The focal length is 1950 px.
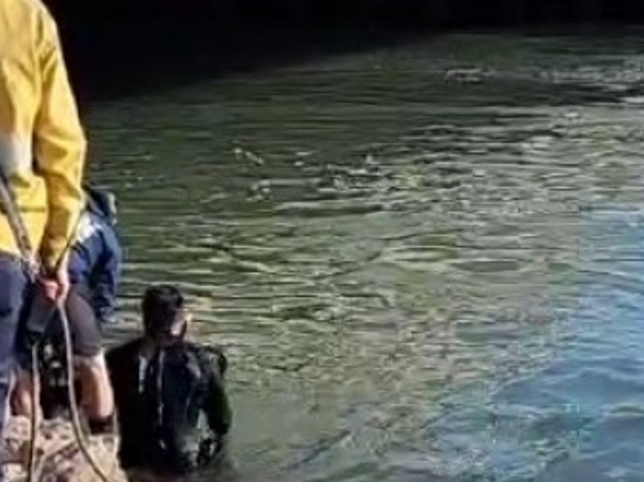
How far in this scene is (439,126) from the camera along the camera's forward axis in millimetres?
20203

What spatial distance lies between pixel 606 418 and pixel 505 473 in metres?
1.03

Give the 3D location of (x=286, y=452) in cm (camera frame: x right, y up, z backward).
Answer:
(-15, -90, -827)

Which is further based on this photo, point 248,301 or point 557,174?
point 557,174

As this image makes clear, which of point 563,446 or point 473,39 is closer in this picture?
point 563,446

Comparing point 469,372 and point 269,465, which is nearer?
point 269,465

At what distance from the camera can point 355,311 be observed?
36.3 feet

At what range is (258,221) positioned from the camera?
14.0 metres

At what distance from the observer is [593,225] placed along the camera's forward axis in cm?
1404

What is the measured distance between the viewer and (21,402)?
286 inches

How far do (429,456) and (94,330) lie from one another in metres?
1.83

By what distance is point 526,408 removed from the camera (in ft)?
29.6

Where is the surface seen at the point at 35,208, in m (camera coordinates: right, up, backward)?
(-0.74, 0.08, -4.99)

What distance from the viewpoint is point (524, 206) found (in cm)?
1484

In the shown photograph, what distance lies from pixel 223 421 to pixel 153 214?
6312mm

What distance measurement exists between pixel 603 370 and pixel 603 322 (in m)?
1.10

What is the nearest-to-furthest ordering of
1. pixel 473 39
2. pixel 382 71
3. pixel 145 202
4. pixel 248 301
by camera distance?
pixel 248 301 < pixel 145 202 < pixel 382 71 < pixel 473 39

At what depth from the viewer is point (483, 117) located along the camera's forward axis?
21.1 meters

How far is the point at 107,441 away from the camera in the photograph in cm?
733

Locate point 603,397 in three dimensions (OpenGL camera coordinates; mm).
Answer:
(1337, -744, -9265)

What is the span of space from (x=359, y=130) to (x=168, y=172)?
3721 millimetres

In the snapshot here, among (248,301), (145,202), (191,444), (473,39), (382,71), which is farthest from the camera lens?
(473,39)

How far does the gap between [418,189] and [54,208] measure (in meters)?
10.8
